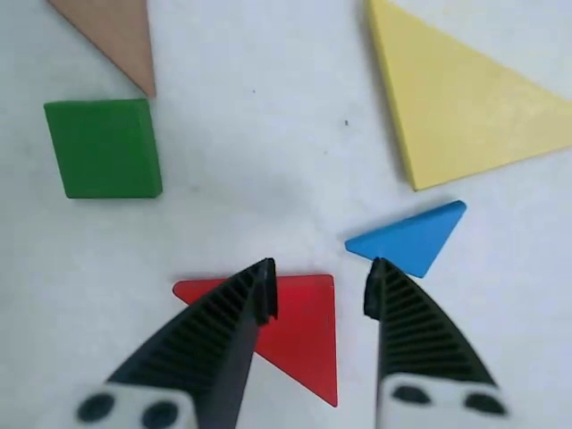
the camera and the spot at pixel (34, 15) less than 0.24m apart?
Answer: Yes
how far away is the yellow triangle @ (455, 107) from the camera in this shot
A rough figure will do.
Answer: Approx. 0.14m
Estimate depth: the spot at pixel (290, 164). A rough figure will do.
Answer: Approx. 0.15m
Between the red triangle @ (300, 326) and the spot at pixel (60, 70), what's closest to the camera?
Answer: The spot at pixel (60, 70)
Estimate, in the real 3D scene, the distance from the small blue triangle @ (407, 239) to the red triangle @ (300, 326). A rough figure will do.
Answer: Approx. 0.06m
I'd like the distance from the camera to the spot at pixel (147, 264). A rough figure will do.
Answer: Approx. 0.17m
what depth is the small blue triangle @ (407, 239) at
A rough figure will do.
Answer: Approx. 0.16m
